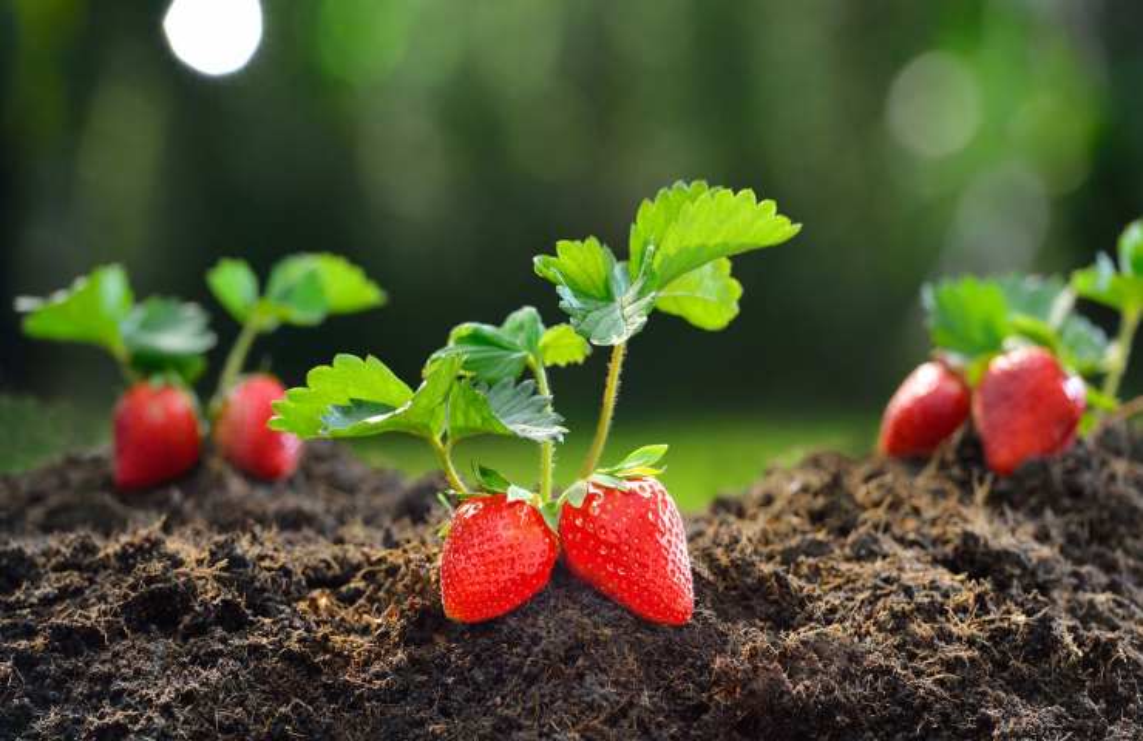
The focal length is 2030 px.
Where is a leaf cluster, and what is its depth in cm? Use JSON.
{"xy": [664, 261], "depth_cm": 47.6}
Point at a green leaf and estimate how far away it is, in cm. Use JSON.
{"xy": [703, 229], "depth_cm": 47.2}
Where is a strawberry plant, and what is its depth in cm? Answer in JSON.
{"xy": [519, 405], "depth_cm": 47.7}
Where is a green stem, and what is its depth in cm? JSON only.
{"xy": [547, 445], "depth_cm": 48.0}
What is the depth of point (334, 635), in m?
0.485
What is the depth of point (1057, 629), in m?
0.498
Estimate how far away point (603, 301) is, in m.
0.483
